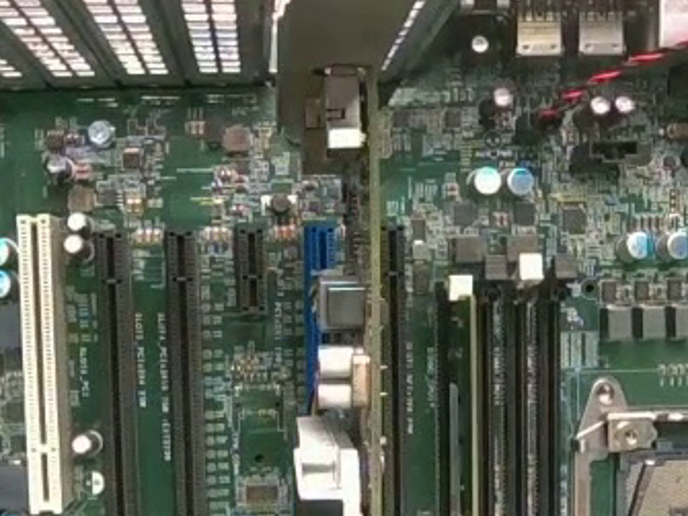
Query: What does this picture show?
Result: It shows a close view from above of a computer's green motherboard, with expansion slots, an upright circuit card, memory slots and part of a CPU socket.
Query: What distance separates pixel (623, 480) from the point at (333, 512)? Reply in plain English.
Result: Best guess: 15.1 centimetres.
Query: Work out how far the motherboard at (187, 344) is from pixel (79, 364). Reply in plain English.
Result: Somewhere around 3.4 centimetres.
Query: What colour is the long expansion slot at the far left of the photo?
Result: Cream or off-white
Query: What depth would a depth sensor at the camera report for pixel (532, 15)? Reply in plain English.
Result: Roughly 23.8 centimetres.
Query: Which sits further from the lens, the point at (333, 512) or the motherboard at (187, 344)? Reply in plain English.
Result: the motherboard
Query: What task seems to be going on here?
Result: Someone or something seems to be working on or inspecting the inside of a computer.
